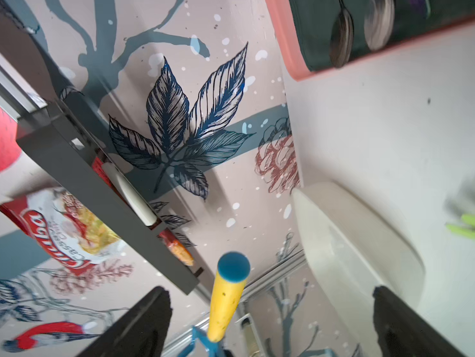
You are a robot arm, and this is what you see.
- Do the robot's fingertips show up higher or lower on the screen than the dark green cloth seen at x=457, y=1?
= lower
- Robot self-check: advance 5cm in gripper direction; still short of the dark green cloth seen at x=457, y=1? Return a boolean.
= true
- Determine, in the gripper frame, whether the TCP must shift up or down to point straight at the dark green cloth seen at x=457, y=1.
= up
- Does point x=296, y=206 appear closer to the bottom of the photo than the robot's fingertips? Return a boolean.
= false
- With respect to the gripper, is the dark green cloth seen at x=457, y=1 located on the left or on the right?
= right
